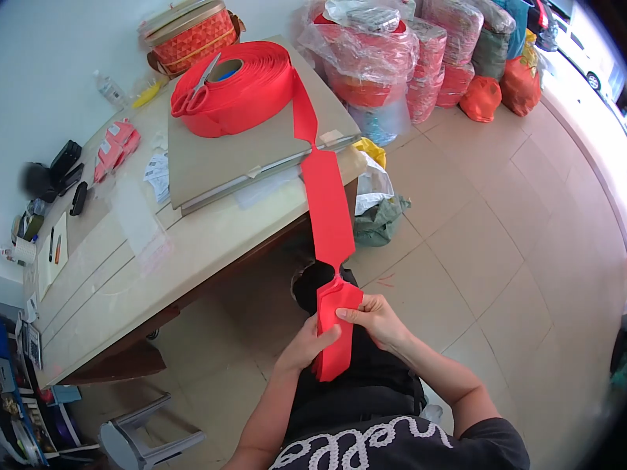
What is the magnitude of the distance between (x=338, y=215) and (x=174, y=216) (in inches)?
11.73

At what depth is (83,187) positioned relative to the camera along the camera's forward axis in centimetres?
45.4

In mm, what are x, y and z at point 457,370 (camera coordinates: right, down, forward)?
(236, 212, 289)

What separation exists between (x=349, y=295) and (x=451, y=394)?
0.856 feet

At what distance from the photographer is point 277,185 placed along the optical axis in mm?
390

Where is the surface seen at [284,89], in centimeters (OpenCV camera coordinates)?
(-4.6, -26.5, 37.7)

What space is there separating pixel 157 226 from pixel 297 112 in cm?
33.9

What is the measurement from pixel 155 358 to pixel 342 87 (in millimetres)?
1602

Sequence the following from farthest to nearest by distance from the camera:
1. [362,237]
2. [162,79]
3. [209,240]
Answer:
[362,237]
[162,79]
[209,240]

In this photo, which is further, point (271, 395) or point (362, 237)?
point (362, 237)

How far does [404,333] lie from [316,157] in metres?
0.30

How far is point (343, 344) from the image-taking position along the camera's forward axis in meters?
0.35

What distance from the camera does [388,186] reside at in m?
0.81

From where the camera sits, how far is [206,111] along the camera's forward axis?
33.2 centimetres

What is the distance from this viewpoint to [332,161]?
34.9cm

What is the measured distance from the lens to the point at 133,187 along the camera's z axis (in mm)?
432

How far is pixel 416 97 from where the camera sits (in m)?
1.13

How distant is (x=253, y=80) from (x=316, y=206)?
24.8 cm

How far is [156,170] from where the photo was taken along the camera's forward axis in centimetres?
42.4

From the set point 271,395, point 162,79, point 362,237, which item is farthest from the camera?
point 362,237

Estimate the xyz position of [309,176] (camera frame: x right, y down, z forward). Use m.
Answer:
(-0.005, -0.091, 0.370)

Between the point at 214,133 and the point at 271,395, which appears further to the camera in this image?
the point at 214,133

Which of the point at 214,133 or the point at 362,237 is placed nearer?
the point at 214,133
